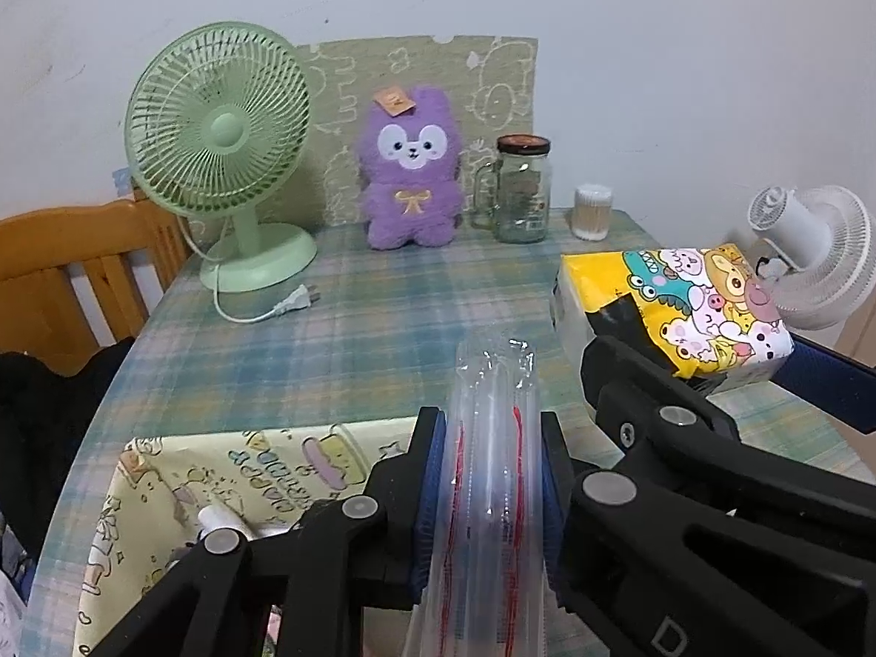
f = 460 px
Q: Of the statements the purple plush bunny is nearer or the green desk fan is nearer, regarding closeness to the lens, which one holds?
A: The green desk fan is nearer
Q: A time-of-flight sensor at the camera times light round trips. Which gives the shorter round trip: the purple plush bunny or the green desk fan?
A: The green desk fan
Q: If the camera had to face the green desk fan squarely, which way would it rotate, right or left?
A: Left
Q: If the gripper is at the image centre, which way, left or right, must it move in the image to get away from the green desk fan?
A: Right
